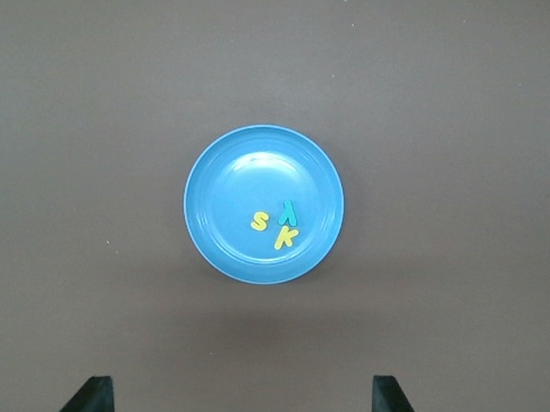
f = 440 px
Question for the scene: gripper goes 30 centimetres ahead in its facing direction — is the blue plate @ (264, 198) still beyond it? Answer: yes
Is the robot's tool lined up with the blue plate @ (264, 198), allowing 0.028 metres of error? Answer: no
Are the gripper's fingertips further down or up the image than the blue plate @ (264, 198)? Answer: down
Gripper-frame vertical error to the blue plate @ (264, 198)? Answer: up 5.5 centimetres
